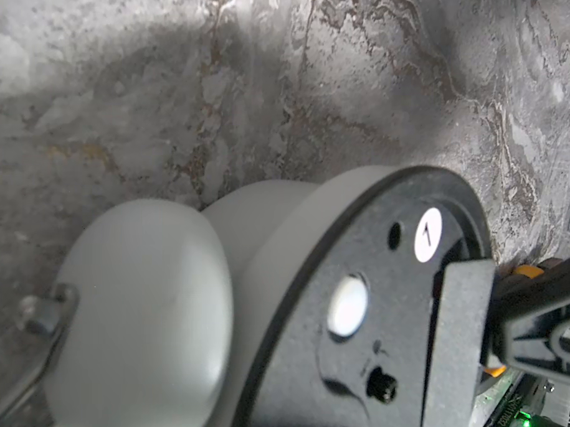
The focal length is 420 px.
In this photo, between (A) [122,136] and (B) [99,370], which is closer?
(B) [99,370]

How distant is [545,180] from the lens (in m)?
0.35

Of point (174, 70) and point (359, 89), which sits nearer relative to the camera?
point (174, 70)

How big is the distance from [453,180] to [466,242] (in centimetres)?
2.3

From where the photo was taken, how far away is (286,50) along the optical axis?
0.429 feet

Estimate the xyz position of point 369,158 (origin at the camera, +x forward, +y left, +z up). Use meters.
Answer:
(0.172, -0.032, 0.020)

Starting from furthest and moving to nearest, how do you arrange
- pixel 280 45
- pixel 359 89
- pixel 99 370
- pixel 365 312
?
pixel 359 89
pixel 280 45
pixel 365 312
pixel 99 370

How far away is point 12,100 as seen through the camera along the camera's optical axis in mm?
78

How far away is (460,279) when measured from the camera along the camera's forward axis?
0.12 metres

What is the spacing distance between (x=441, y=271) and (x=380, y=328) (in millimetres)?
28

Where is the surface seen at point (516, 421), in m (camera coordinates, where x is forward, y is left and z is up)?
(0.406, -0.210, -0.181)

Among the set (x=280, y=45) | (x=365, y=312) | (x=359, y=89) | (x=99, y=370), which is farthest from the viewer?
(x=359, y=89)

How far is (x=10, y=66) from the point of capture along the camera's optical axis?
0.254ft

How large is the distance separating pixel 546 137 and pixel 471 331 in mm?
257

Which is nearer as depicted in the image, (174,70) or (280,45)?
(174,70)

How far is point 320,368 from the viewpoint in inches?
3.09

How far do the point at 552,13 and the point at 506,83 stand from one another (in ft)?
0.25

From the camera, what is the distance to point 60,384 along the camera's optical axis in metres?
0.07

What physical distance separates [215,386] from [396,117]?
0.468 feet

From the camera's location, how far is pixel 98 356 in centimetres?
6.3

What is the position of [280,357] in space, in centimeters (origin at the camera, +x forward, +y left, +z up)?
(6.9, 0.1, -2.3)

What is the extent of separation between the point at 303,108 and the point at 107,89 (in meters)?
0.07

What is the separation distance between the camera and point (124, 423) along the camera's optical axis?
0.203 feet
